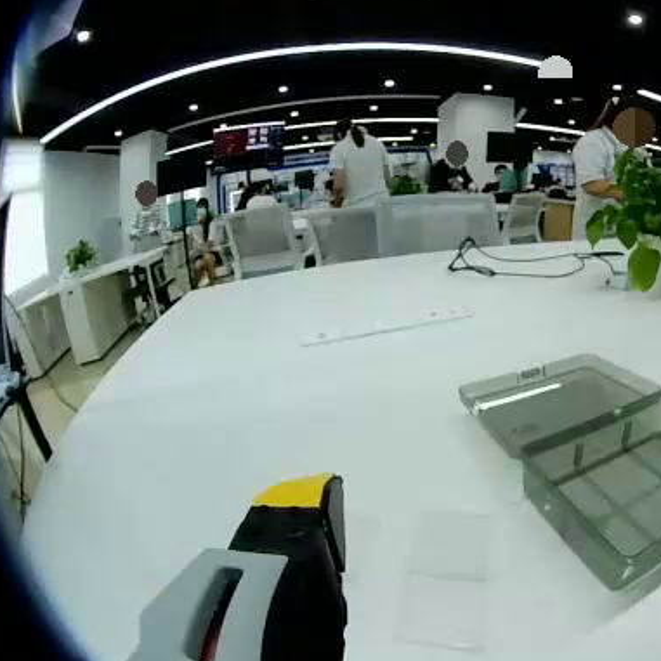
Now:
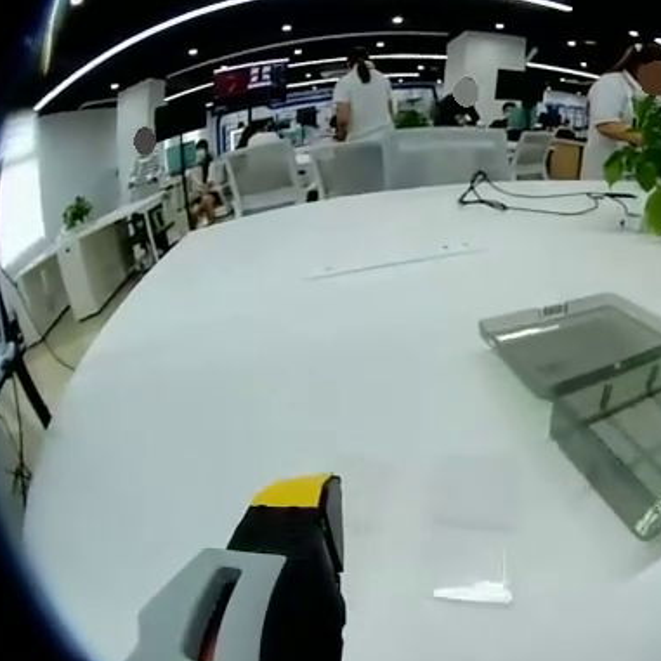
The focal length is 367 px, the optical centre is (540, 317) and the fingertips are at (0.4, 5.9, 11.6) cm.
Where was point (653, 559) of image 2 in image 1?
[623, 608]
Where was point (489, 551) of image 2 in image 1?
[467, 600]
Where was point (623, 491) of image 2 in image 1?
[593, 547]
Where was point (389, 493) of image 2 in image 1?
[373, 545]
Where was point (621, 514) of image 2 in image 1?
[593, 567]
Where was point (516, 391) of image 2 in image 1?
[492, 453]
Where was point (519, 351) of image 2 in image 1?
[496, 414]
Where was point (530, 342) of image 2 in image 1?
[507, 406]
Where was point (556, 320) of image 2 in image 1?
[533, 383]
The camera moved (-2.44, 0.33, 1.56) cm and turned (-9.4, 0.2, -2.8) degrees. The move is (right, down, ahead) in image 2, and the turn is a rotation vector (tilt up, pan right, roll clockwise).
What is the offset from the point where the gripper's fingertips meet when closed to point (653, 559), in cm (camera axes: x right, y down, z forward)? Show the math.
In image 1: (623, 608)
Lens distortion: too large to triangulate
Depth by eye ≈ 17.5 cm
Right of the camera ≈ 6.7 cm
Down from the camera ≈ 14.3 cm
Offset = (right, down, depth) - fingertips = (6.7, 14.3, 17.5) - (0.4, 5.9, 11.6) = (6.3, 8.4, 5.9) cm
Is that point where the fingertips would close? no
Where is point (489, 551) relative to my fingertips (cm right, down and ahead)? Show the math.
In image 1: (467, 600)
Lens distortion: too large to triangulate
Depth by eye ≈ 17.7 cm
Right of the camera ≈ -2.9 cm
Down from the camera ≈ 13.3 cm
Offset = (right, down, depth) - fingertips = (-2.9, 13.3, 17.7) - (0.4, 5.9, 11.6) = (-3.3, 7.4, 6.1) cm
Is that point where the fingertips would close? no
